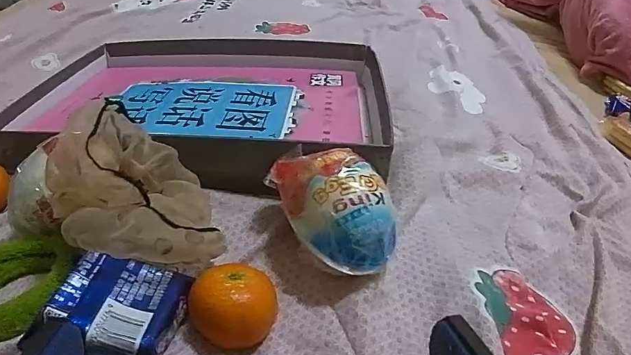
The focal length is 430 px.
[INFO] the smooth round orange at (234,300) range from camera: 17.8 centimeters
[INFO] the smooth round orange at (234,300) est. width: 3.9 centimeters
